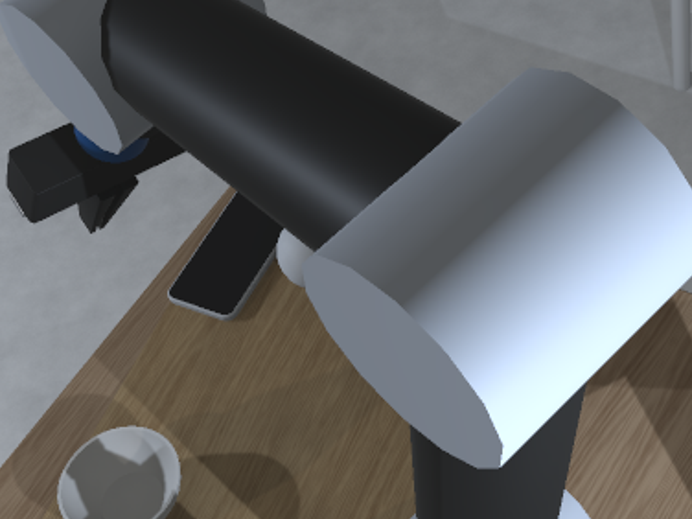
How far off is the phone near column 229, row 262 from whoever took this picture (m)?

1.28 m

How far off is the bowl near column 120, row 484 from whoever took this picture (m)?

1.16 m

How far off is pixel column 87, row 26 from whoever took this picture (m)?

0.77 m

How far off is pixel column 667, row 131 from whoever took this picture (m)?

2.07 m

